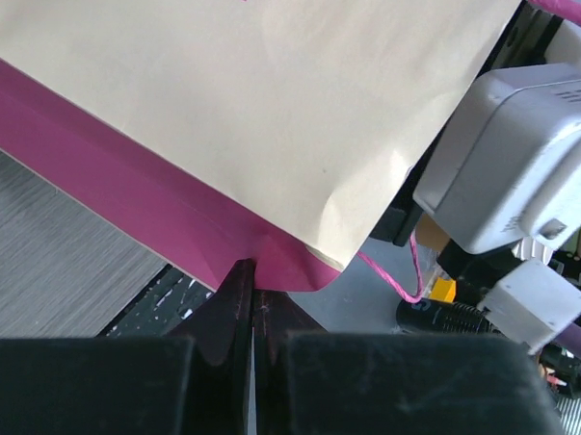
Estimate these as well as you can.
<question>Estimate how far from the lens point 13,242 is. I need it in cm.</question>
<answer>Approx. 27.3 centimeters</answer>
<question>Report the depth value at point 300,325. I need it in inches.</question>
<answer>Approx. 3.4 inches</answer>
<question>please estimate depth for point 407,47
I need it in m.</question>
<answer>Approx. 0.100 meters</answer>
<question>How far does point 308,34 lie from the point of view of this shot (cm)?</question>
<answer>Approx. 10.3 centimeters</answer>
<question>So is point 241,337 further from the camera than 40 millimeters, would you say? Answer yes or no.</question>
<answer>Yes</answer>
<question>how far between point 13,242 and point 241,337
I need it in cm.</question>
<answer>Approx. 26.8 centimeters</answer>
